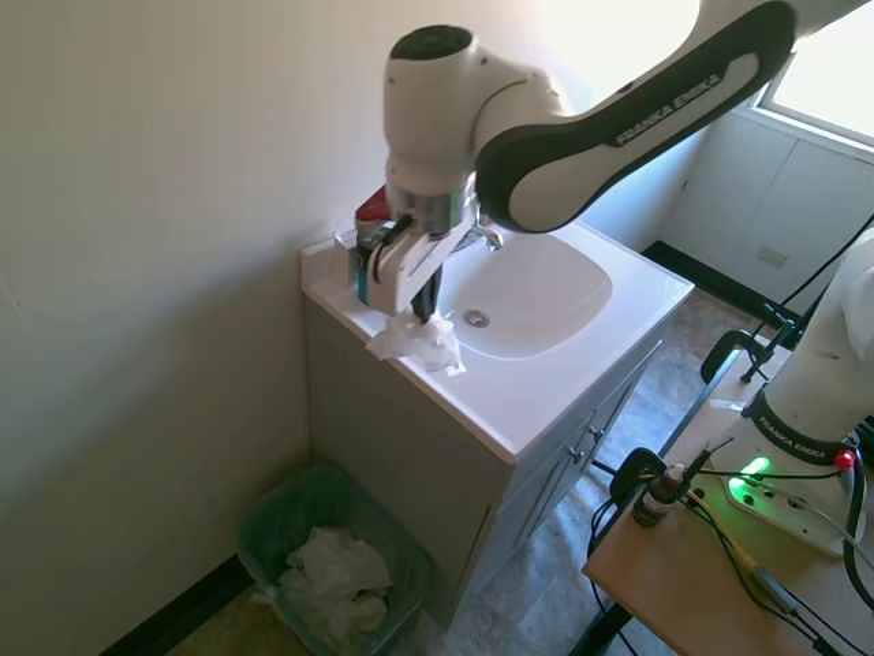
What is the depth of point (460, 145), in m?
0.492
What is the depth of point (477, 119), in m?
0.491
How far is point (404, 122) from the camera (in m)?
0.471
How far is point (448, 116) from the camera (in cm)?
46.5
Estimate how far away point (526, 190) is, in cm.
42.3
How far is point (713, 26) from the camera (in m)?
0.387
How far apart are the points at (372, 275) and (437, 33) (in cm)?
22.9
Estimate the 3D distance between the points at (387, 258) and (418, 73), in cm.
17.3
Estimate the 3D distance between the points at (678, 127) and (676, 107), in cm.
1.8
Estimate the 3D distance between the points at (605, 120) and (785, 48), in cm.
13.7
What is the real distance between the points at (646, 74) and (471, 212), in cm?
28.9
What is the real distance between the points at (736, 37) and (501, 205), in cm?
20.0
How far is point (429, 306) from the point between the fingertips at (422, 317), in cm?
3.3
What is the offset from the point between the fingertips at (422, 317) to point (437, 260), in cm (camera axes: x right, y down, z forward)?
2.0, -6.5, -9.0
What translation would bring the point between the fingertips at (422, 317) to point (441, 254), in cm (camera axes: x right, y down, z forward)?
2.5, -7.2, -8.5
